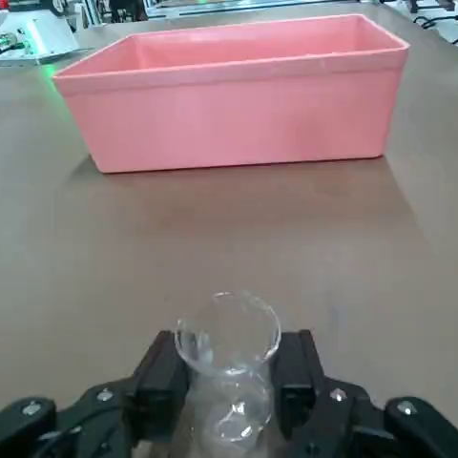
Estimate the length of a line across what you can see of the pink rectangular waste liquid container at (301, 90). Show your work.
Real size ≈ 30.1 cm
Opposite edges: (66, 102), (398, 84)
Size in pixels = √((398 - 66)² + (102 - 84)²) = 332 px
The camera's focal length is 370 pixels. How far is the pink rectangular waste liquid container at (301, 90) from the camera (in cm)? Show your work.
Distance = focal length · real size / size in pixels = 370 · 30.1 / 332 = 33.5 cm
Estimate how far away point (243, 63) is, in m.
0.311
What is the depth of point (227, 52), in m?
0.520
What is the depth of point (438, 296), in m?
0.224
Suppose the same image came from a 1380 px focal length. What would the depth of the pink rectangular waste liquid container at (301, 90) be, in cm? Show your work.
Distance = focal length · real size / size in pixels = 1380 · 30.1 / 332 = 125.1 cm
